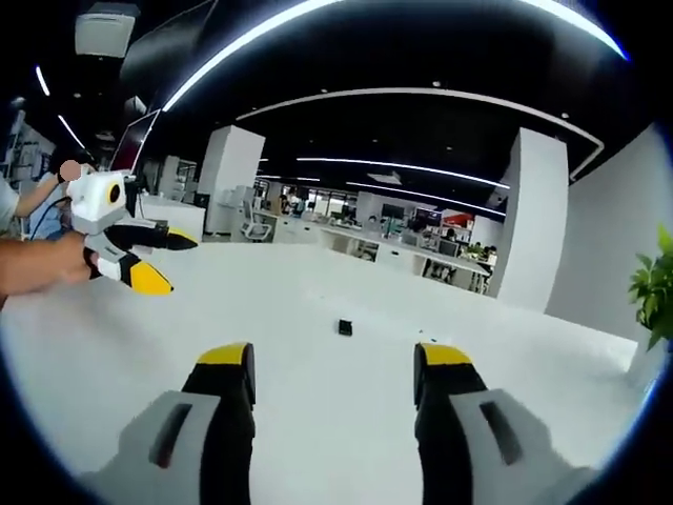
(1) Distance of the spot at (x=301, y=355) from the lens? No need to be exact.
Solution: 0.2 m
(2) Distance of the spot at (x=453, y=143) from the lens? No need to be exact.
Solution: 3.0 m
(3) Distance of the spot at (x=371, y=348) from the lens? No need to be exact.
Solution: 0.3 m
